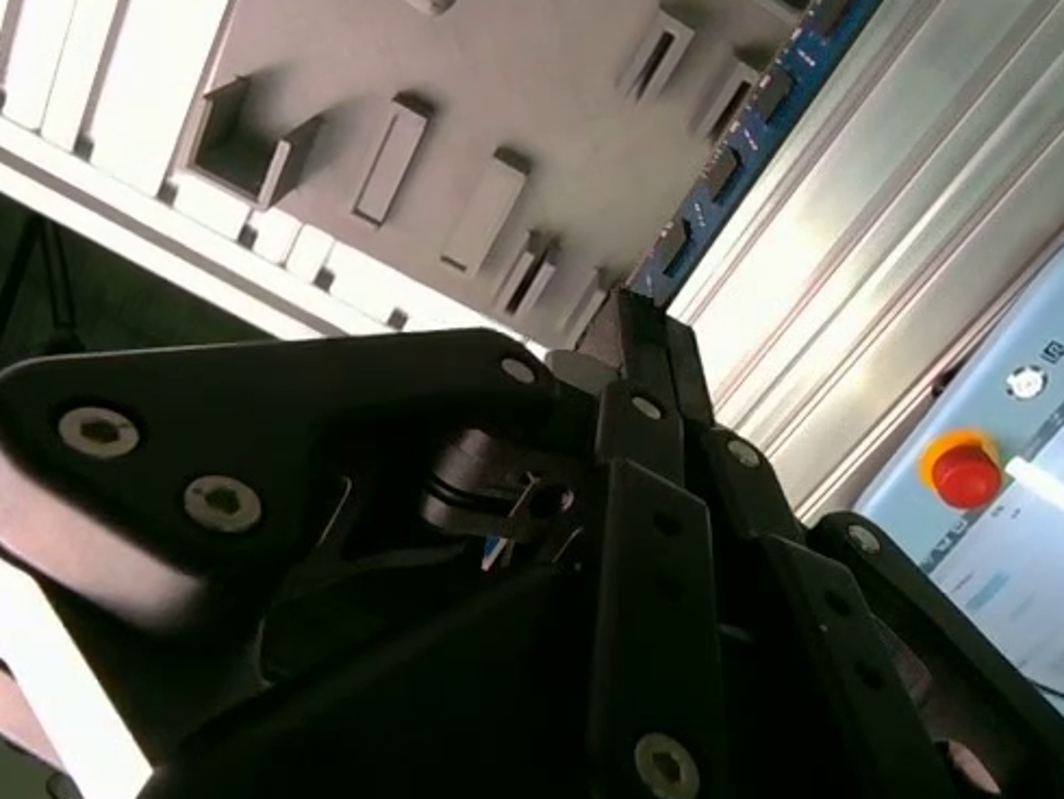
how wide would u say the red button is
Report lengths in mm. 28 mm
